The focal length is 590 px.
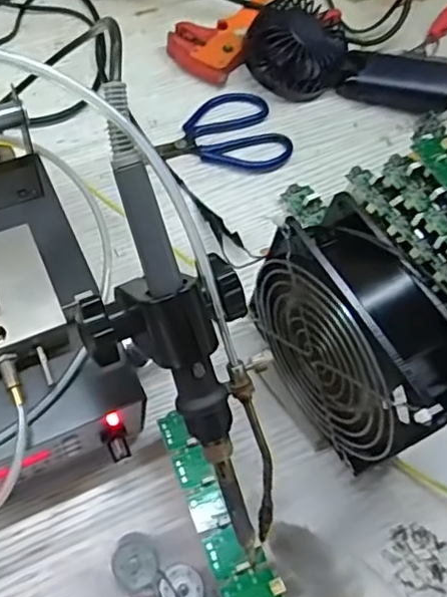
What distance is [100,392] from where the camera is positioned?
1.116 feet

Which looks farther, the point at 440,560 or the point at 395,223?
the point at 395,223

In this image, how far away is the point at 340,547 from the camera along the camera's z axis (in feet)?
1.171

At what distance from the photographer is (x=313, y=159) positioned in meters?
0.487

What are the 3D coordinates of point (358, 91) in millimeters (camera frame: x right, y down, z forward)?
(115, -178, 505)

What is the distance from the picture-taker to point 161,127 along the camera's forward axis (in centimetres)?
47.9

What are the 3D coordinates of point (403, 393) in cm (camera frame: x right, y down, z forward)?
(7.7, 4.0, 27.3)

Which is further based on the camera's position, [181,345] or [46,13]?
[46,13]

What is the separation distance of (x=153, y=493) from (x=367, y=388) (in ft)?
0.466

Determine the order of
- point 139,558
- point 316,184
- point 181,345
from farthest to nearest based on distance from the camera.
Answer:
point 316,184 → point 139,558 → point 181,345

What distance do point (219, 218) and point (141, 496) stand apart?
0.647ft

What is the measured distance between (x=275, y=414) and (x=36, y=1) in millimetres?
437

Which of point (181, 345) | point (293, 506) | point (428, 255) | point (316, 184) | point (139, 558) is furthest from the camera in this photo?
point (316, 184)

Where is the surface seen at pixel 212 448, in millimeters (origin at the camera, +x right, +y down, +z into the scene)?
(-5, 61, 258)

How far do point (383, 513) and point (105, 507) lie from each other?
16.0cm

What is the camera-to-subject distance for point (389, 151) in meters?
0.488

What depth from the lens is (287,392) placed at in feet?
1.255

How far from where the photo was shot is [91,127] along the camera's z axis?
1.509ft

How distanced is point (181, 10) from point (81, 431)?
1.336ft

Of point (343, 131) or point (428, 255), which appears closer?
point (428, 255)

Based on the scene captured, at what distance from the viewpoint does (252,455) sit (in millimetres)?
367

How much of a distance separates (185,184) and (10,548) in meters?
0.270

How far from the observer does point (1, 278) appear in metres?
0.297
